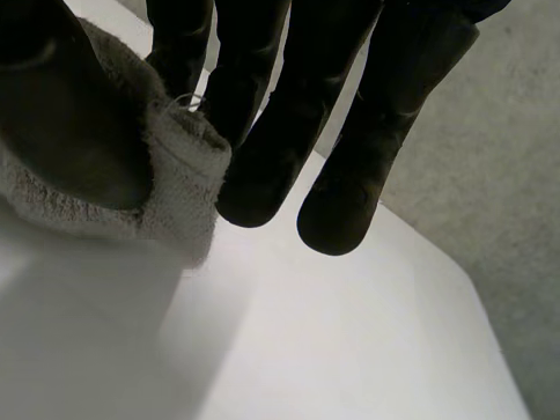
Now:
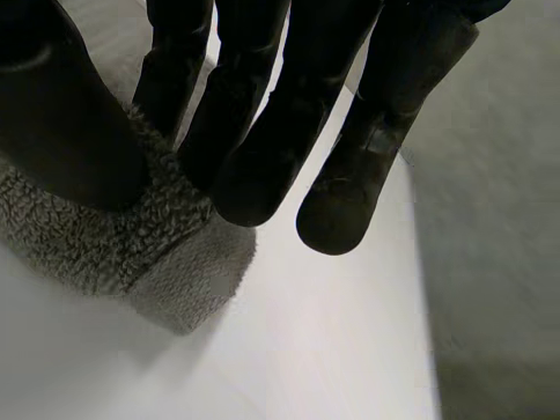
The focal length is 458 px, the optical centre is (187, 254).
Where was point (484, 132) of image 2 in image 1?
[536, 240]
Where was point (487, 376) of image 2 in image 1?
out of view
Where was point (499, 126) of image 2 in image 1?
[550, 233]
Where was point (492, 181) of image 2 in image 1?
[556, 280]
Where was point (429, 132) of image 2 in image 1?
[484, 245]
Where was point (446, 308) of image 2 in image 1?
[539, 403]
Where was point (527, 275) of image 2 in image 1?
out of view
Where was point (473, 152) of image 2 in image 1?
[531, 257]
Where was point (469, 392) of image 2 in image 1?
out of view
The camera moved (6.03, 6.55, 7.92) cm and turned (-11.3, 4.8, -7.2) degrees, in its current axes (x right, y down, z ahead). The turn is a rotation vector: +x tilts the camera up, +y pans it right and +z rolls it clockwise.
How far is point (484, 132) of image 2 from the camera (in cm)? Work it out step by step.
Match in image 1: (536, 240)
Lens distortion: small
With the camera's turn undone = (536, 240) rotated by (11.3, -4.8, 7.2) degrees = (488, 192)
Disparity in y = 192 - 132 = 60 px
Pixels from centre = 192 - 254 = -62 px
Depth = (focal length × move down - pixels from centre × move ahead) / disparity = (458 × 6.55 - (-62) × 7.92) / 60 = (2999.9 - (-491.04)) / 60 = 3490.94 / 60 = 58.2 cm
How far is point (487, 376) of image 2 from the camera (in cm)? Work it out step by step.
Match in image 1: out of view, so can't triangulate
Estimated depth ≈ 75.0 cm
